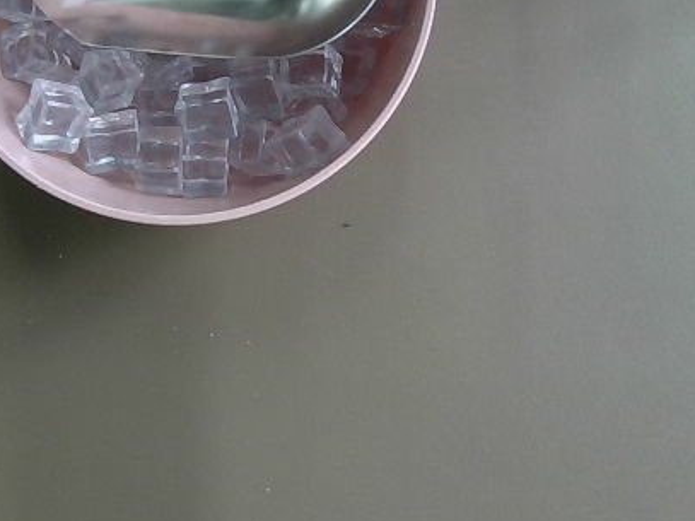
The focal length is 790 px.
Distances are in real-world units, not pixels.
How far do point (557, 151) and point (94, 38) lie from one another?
0.741ft

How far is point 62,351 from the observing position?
377 millimetres

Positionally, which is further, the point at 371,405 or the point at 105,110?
the point at 371,405

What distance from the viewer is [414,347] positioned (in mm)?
388

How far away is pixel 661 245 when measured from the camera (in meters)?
0.40

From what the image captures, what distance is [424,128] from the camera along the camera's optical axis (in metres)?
0.39

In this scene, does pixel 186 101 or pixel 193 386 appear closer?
pixel 186 101

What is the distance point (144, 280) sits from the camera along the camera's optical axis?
38.0cm

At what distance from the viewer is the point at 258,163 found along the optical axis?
333 mm

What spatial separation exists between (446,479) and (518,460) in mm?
35

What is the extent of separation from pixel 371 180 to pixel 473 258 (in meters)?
0.06

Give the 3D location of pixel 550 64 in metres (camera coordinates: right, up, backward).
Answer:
(0.101, 0.098, -0.396)

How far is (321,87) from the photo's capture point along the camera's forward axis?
32.5 cm

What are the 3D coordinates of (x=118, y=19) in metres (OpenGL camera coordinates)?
(-0.090, 0.095, -0.301)

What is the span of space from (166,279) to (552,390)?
19.3 centimetres

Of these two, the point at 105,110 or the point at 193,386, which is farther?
the point at 193,386

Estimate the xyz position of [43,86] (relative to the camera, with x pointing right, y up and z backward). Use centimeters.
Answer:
(-12.5, 7.1, -31.2)

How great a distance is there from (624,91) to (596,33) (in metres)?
0.03

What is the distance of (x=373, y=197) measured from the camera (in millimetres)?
388

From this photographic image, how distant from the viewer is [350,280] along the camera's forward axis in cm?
38.7

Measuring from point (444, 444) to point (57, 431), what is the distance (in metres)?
0.18
